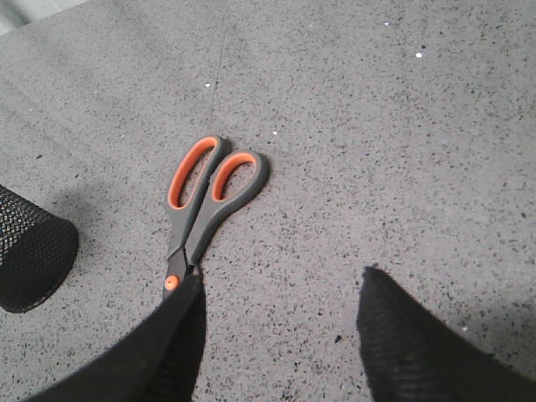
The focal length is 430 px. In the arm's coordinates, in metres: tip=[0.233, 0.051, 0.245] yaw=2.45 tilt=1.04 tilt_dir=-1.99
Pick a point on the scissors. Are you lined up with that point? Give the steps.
Scissors: pixel (197, 217)
Spot straight below the gripper: (400, 388)
Gap right in the picture ≈ -0.119 m
Gap up in the picture ≈ 0.121 m
Picture right, in the arm's axes = (cos(yaw), sin(yaw)) = (cos(2.45), sin(2.45)) = (-0.770, 0.638)
Picture up, in the arm's axes = (-sin(yaw), cos(yaw)) = (-0.638, -0.770)
Move = gap right * picture right + gap up * picture up = -0.119 * (-0.770, 0.638) + 0.121 * (-0.638, -0.770) = (0.014, -0.169) m
Goal = tip + move = (0.233, 0.051) + (0.014, -0.169) = (0.247, -0.118) m
Distance to move = sqrt(0.014^2 + (-0.169)^2) = 0.170 m
Lined up (within 0.02 m)? 0.170 >= 0.02, so no
